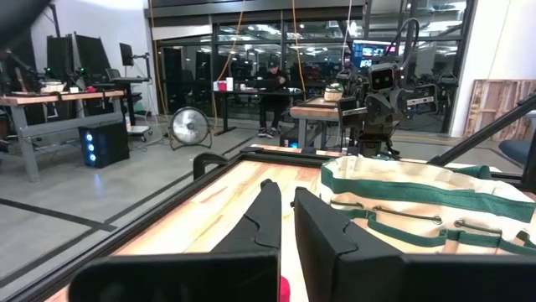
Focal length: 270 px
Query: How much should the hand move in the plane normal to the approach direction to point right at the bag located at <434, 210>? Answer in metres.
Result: 0.148 metres right, 0.084 metres down
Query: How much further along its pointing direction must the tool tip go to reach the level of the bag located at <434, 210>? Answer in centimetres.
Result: 13.0 centimetres
